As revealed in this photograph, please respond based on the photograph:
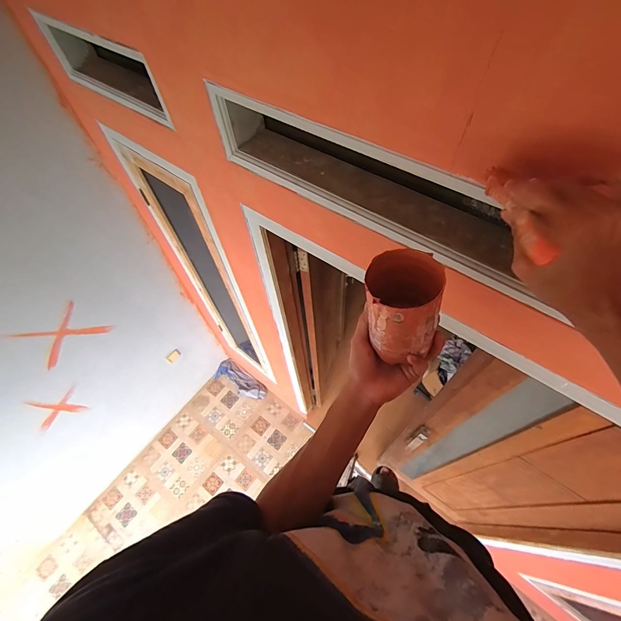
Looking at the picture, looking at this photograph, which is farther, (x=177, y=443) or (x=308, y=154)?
(x=177, y=443)

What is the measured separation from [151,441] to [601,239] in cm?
270.5

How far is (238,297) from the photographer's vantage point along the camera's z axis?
4.835 ft

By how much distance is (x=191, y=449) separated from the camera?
2.324m

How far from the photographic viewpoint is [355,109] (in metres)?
0.467

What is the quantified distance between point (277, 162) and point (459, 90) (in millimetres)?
374

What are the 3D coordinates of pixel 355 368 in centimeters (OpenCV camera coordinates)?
(6.1, 7.9, 45.7)

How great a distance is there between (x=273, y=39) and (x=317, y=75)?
0.257ft

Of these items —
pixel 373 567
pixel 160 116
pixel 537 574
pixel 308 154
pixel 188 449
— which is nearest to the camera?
pixel 373 567

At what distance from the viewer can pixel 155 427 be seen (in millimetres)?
2367

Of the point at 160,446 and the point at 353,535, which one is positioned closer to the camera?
the point at 353,535

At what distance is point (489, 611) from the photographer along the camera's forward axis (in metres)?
0.241

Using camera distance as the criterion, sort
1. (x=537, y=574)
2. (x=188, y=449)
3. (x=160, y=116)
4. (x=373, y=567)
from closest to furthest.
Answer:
1. (x=373, y=567)
2. (x=160, y=116)
3. (x=537, y=574)
4. (x=188, y=449)

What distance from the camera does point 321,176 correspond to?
2.074 feet

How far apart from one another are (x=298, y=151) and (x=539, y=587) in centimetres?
207.2

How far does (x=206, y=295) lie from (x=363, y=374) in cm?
157.5

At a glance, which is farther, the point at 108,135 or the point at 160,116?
the point at 108,135

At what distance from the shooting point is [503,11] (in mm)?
292

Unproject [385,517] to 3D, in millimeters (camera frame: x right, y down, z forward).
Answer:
(88, 241, 389)

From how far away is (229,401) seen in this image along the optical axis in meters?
2.507

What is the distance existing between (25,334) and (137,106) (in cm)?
112.2

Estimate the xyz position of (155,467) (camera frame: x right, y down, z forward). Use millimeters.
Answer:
(-1067, 1077, 2292)

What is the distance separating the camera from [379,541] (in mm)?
350
